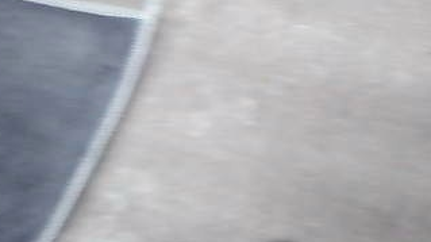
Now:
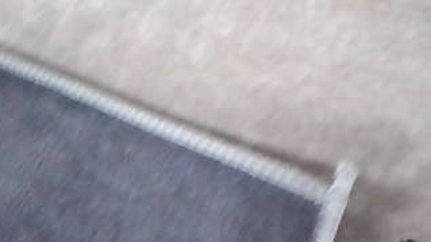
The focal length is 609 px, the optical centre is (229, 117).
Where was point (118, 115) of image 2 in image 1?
out of view
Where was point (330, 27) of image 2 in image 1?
out of view
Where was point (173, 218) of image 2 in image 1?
[51, 44]
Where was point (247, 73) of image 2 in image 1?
out of view
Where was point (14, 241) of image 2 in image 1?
out of view
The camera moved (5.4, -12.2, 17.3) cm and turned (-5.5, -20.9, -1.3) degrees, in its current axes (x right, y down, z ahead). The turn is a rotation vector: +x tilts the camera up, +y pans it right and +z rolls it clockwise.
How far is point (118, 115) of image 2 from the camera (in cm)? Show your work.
In image 1: out of view, so can't triangulate
Depth by eye ~ 25.6 cm
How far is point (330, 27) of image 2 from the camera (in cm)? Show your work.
In image 1: out of view, so can't triangulate
Depth by eye ~ 22.5 cm
